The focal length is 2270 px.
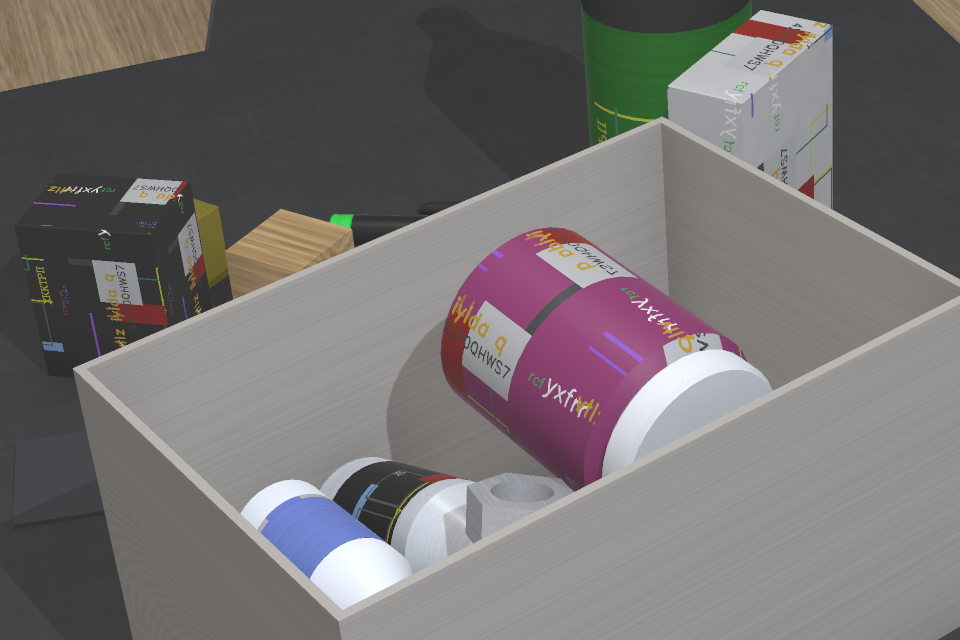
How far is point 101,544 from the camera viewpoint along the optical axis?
3.549 ft

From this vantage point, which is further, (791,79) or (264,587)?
(791,79)

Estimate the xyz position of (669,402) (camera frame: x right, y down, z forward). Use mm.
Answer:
(71, 31, 847)

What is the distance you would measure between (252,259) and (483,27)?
14.88 inches

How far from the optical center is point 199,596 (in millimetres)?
877

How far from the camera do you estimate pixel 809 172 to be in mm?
1117

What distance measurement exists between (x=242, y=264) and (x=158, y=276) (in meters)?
0.066

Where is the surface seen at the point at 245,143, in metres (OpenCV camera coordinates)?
(-0.145, -0.109, 1.406)

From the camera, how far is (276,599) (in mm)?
803

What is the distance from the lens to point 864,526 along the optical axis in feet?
2.989

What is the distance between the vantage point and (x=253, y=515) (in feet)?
3.052

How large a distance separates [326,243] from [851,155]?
33.0 cm

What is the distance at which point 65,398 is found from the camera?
1.188 m

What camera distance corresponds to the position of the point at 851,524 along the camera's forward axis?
2.970 feet

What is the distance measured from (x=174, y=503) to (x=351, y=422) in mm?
151

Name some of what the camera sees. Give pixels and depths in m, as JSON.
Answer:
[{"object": "box", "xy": [110, 264], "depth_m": 1.152}]

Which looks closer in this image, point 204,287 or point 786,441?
point 786,441
